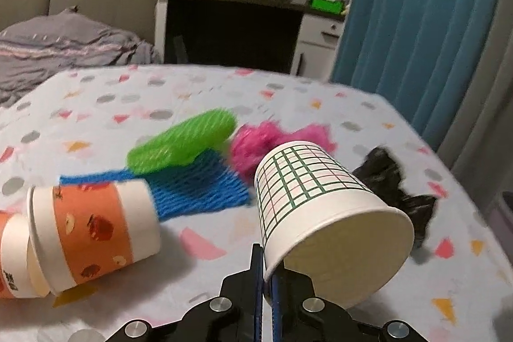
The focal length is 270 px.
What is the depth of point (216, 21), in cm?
129.6
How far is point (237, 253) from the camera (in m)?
0.198
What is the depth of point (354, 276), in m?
0.132
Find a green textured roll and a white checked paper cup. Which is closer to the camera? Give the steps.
Green textured roll: at (182, 142), depth ~ 22.2 cm
White checked paper cup: at (323, 222), depth ~ 9.0 cm
Compare the depths: 9.0 < 22.2
Closer to the camera: white checked paper cup
